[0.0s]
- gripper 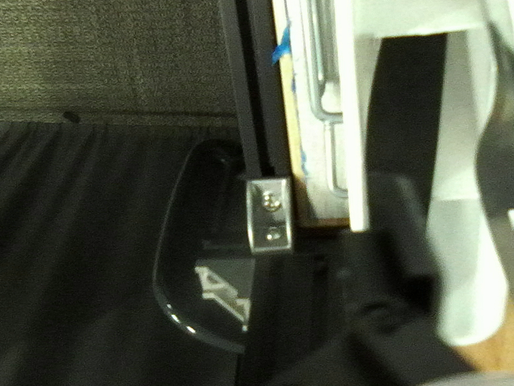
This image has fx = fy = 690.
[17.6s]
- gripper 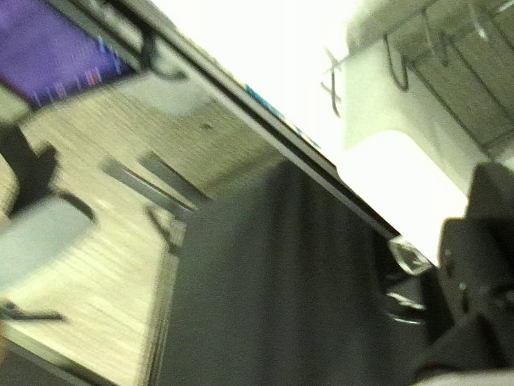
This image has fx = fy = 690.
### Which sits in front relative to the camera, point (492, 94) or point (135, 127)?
Point (492, 94).

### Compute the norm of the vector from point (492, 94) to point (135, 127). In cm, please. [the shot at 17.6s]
127.7 centimetres.

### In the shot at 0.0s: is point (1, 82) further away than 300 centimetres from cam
No.

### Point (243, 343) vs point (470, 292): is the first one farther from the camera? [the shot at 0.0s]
Yes.

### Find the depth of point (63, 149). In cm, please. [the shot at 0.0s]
121.6 centimetres.

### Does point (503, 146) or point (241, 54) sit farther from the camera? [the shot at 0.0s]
Point (241, 54).

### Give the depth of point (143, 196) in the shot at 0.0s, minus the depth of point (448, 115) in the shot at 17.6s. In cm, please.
64.4 centimetres.

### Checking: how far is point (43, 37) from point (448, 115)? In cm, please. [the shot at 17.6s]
27.9 centimetres.

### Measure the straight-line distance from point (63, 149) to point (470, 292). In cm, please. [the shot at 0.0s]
109.5 centimetres.

